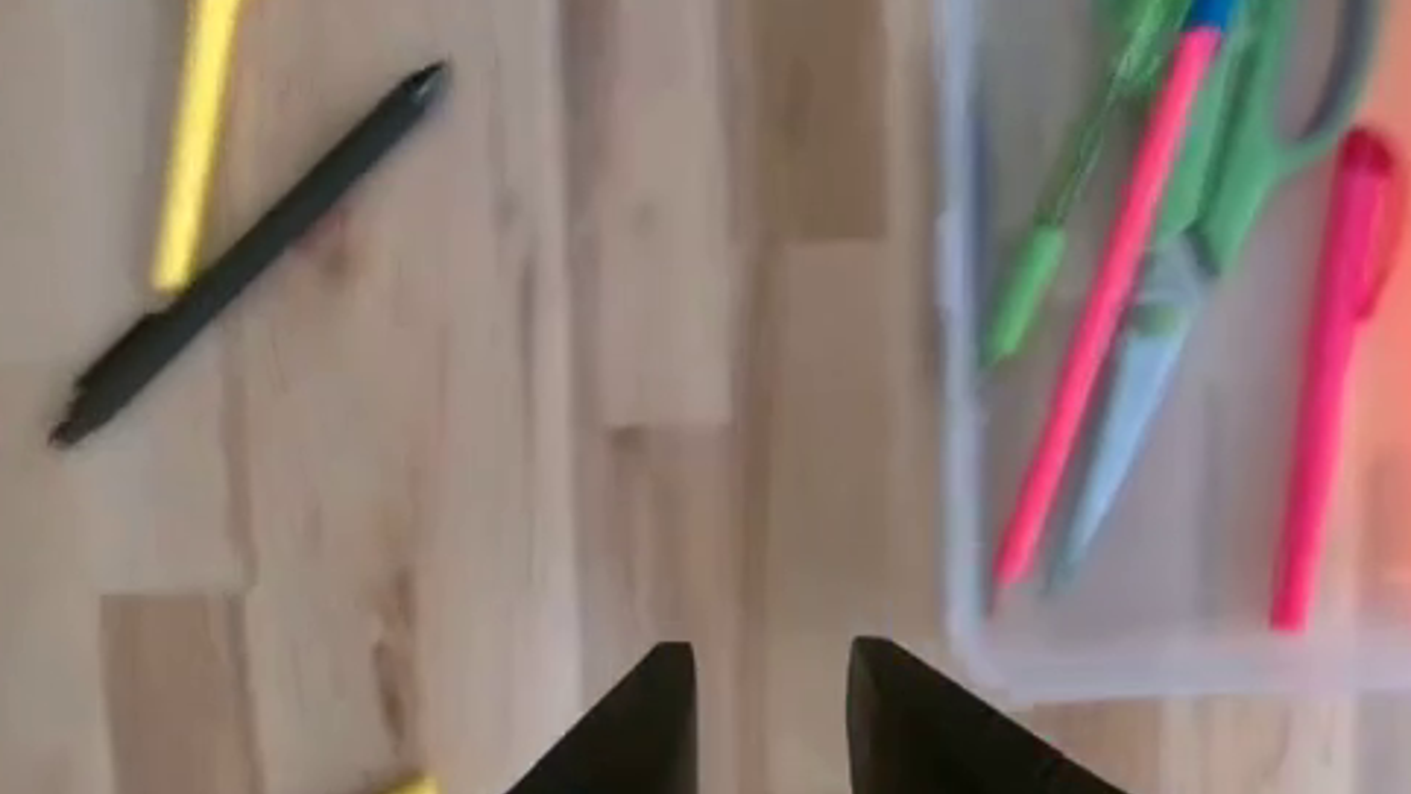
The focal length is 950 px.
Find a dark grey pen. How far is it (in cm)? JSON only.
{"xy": [162, 335], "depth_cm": 24.9}
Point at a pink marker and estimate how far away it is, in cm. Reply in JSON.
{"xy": [1365, 206], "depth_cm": 24.4}
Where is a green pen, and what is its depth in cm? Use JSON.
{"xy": [1014, 320], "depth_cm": 24.5}
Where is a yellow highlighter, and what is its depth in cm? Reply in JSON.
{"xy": [200, 142], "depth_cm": 24.6}
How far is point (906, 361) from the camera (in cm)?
26.0
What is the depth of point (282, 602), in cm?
26.1
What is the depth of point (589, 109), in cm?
25.4
